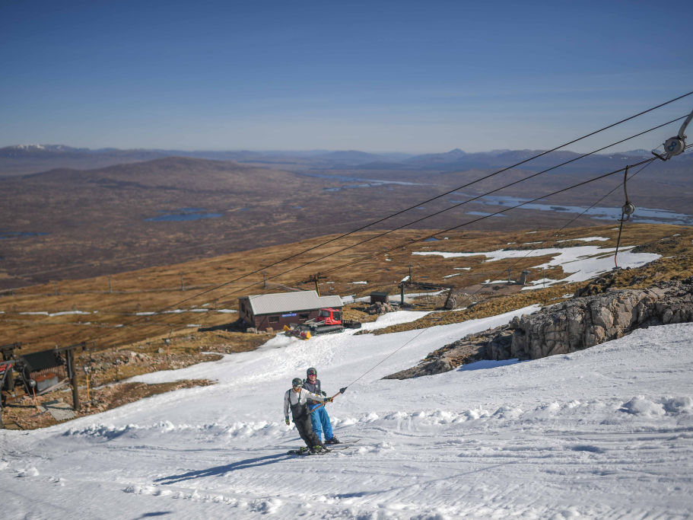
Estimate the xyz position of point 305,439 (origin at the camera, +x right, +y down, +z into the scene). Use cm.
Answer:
(-105, 462, 1151)

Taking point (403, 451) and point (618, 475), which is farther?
point (403, 451)

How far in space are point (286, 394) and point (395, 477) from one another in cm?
359

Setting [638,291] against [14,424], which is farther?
[14,424]

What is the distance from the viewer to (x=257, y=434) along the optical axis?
14592 mm

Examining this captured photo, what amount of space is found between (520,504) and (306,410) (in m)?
5.56

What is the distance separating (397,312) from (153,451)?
1323 inches

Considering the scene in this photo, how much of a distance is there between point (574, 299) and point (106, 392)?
1039 inches

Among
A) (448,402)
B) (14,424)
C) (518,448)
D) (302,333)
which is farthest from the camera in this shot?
(302,333)

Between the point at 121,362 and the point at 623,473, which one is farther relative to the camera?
the point at 121,362

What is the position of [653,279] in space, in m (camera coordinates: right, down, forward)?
(13.83, 0.87, 20.16)

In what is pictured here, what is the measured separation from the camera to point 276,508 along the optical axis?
872 centimetres

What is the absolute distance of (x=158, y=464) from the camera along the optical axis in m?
13.6

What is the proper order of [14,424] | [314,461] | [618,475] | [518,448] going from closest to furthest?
[618,475] → [518,448] → [314,461] → [14,424]

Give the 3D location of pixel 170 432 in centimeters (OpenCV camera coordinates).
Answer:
(-666, 650, 1692)

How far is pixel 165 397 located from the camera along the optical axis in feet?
81.4

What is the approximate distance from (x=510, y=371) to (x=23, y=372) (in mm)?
26246

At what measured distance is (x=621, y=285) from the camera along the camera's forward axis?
20954mm

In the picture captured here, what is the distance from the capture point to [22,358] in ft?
84.5

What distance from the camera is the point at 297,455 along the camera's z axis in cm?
1170

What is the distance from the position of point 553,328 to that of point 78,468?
55.5 ft

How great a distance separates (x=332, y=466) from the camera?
1035 centimetres

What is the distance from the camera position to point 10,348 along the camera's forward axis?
2547cm
